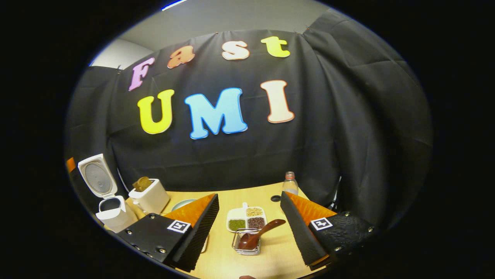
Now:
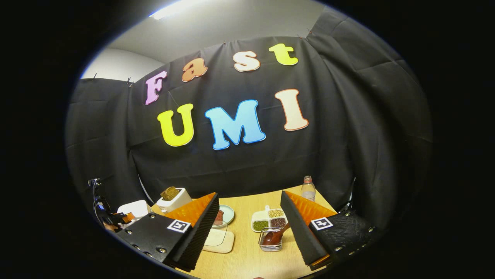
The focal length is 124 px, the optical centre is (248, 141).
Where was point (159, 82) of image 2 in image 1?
[145, 69]
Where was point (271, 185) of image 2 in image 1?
[250, 180]
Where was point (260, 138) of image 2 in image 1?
[241, 128]
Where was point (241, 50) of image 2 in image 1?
[232, 40]
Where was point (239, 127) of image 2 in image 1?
[219, 116]
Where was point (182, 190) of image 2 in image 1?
[156, 181]
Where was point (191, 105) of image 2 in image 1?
[172, 91]
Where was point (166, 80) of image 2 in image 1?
[152, 66]
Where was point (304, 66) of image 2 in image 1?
[296, 59]
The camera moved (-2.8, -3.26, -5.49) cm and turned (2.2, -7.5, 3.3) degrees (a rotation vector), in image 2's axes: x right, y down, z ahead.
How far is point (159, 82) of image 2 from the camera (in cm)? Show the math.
In image 1: (145, 69)
Lens distortion: too large to triangulate
Depth ≈ 73.6 cm
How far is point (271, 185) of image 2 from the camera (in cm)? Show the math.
In image 1: (250, 180)
Lens distortion: too large to triangulate
Depth ≈ 77.9 cm
